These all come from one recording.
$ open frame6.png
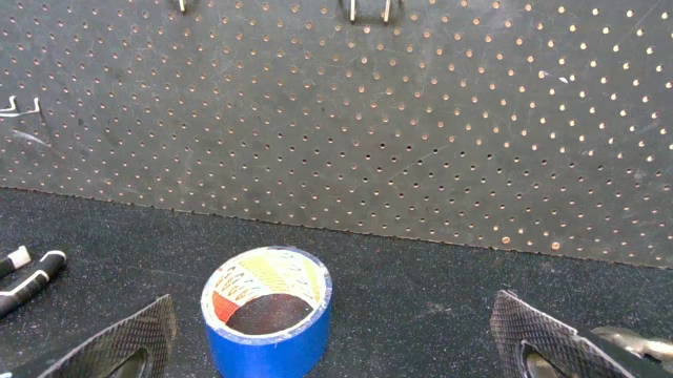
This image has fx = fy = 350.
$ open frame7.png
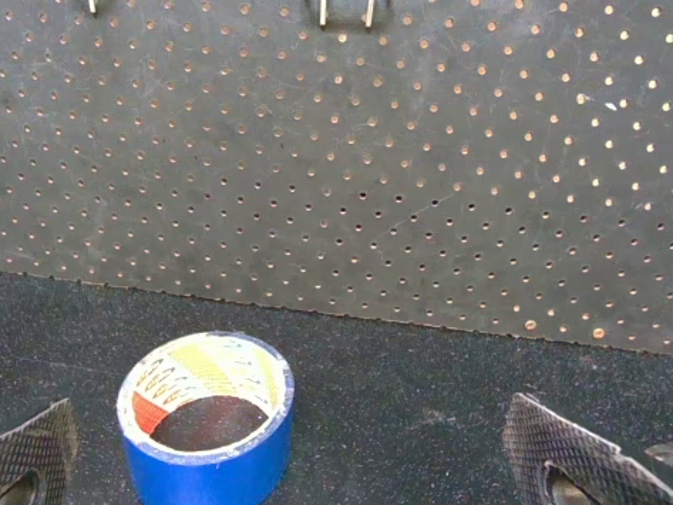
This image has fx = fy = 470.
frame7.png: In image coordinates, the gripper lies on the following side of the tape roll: right.
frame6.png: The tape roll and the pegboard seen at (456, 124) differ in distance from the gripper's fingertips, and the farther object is the pegboard.
